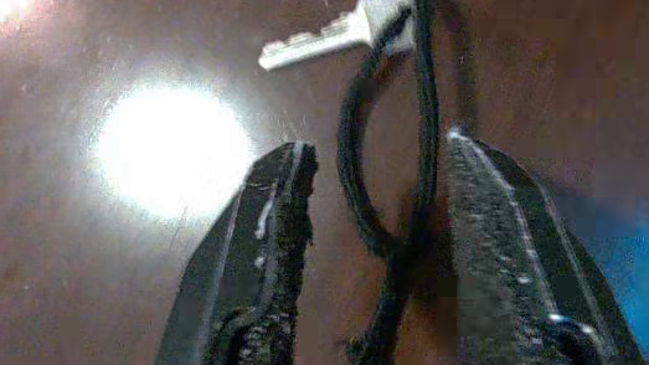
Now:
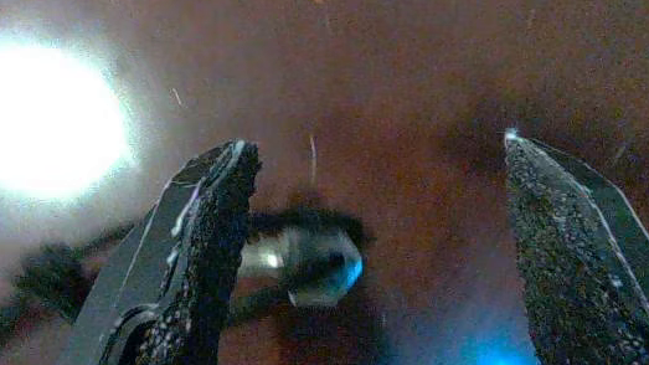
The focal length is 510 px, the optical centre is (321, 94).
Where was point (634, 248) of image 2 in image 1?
on the gripper
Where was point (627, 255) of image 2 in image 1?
on the gripper
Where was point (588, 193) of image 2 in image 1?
on the gripper
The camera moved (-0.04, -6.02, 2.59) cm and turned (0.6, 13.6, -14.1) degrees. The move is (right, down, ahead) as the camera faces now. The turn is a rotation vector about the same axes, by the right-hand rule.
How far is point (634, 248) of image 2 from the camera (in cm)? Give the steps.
In image 1: it moves with the camera, so can't triangulate
Depth ≈ 7.3 cm
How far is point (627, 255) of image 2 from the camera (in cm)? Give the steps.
In image 1: it moves with the camera, so can't triangulate
Depth ≈ 7.2 cm
